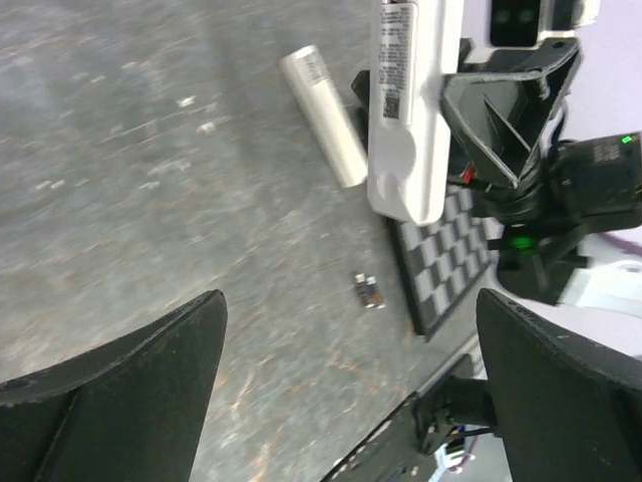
Prompt: Of point (228, 126) and point (372, 218), which sits deeper in the scene?
[a] point (372, 218)
[b] point (228, 126)
Response: a

Prompt: Guess how far point (327, 272) is from the lens.
[a] 917 millimeters
[b] 221 millimeters
[c] 450 millimeters
Response: c

Prompt: depth check: point (426, 157) vs point (181, 445), which is farther
[a] point (181, 445)
[b] point (426, 157)
Response: b

